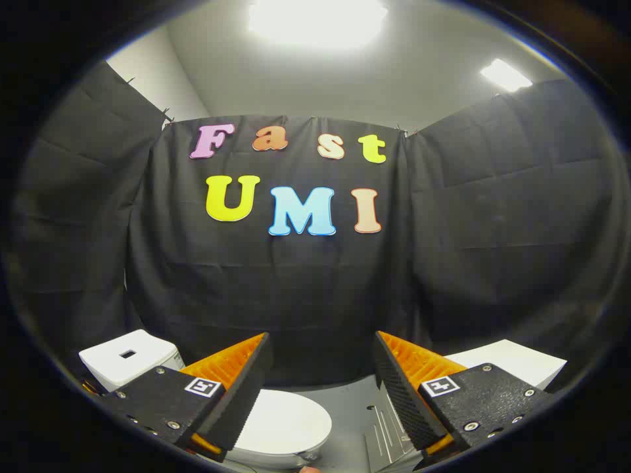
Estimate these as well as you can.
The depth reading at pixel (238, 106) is 98.6 inches.
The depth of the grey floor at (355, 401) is 34.6 inches.
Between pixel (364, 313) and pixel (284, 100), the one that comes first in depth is pixel (364, 313).
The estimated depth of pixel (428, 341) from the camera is 37.9 inches.
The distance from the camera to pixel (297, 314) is 42.5 inches.
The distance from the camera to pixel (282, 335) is 41.1 inches.
